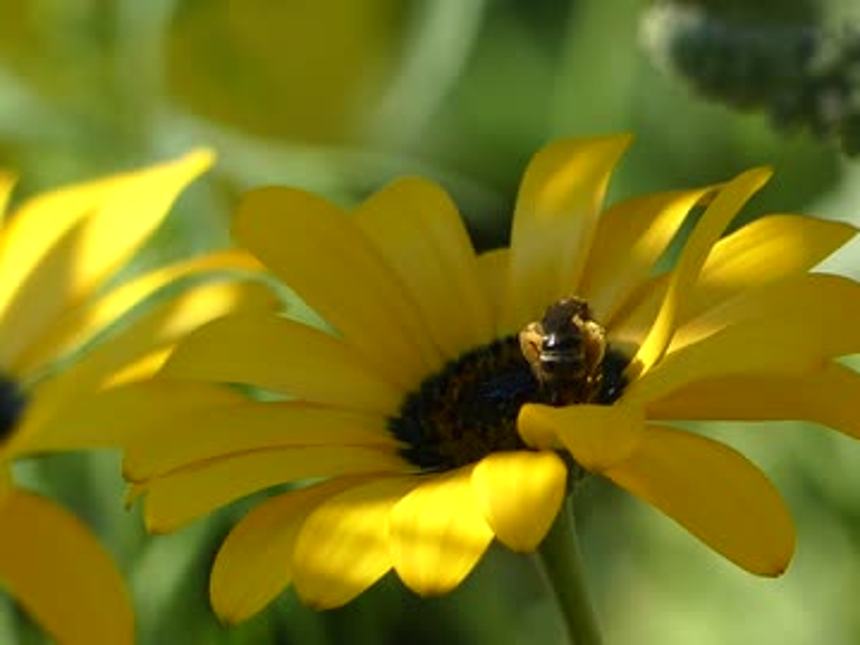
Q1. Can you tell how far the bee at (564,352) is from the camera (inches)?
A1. I'd say 11.5 inches.

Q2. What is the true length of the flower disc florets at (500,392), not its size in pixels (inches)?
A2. About 0.7 inches.

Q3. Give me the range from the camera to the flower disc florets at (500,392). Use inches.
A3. Close to 12.1 inches.

